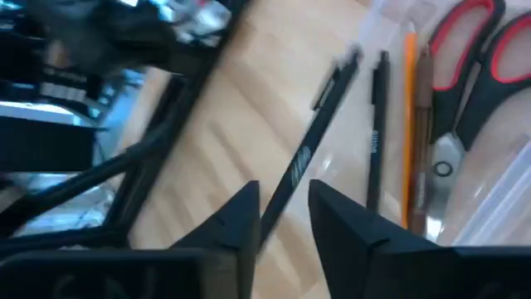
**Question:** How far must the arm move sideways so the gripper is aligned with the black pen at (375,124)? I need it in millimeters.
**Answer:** right: 80 mm

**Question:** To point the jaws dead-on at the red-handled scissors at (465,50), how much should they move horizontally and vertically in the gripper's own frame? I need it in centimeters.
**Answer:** right: 12.6 cm, up: 5.4 cm

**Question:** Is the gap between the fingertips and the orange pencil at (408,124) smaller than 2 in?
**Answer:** no

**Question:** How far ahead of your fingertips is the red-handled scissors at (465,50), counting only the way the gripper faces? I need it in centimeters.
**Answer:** ~9.9 cm

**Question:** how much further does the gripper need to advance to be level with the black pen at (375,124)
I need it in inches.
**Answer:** ~4.7 in

